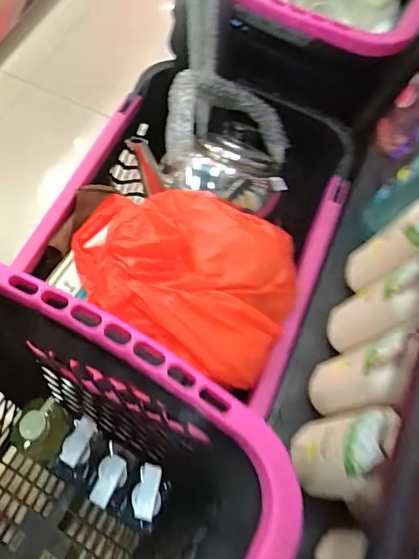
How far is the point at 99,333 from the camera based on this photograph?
0.397 meters

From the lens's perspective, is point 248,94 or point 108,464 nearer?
point 108,464

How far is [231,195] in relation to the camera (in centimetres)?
70.7

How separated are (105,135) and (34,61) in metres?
0.958

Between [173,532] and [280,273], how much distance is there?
0.433m

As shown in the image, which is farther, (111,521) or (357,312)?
(111,521)

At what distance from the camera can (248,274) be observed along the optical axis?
598 mm

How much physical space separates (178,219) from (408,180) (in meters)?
0.279

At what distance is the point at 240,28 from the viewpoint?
73.0 centimetres

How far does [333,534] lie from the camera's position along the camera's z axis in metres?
0.527

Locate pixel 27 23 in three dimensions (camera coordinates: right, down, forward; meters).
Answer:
(-0.558, -0.792, 1.313)

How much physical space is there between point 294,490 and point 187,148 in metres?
0.464

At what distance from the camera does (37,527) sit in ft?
2.354

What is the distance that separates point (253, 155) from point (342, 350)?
1.021 ft

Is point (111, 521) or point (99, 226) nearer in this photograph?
point (99, 226)

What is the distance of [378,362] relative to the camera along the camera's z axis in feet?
1.493

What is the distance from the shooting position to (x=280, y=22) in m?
0.693

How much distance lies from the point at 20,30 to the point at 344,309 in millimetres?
1298

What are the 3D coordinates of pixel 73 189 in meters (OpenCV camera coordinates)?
(-0.204, -0.136, 0.664)

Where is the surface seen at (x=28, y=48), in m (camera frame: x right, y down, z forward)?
(-0.578, -0.742, 1.373)

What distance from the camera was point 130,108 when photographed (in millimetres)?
728
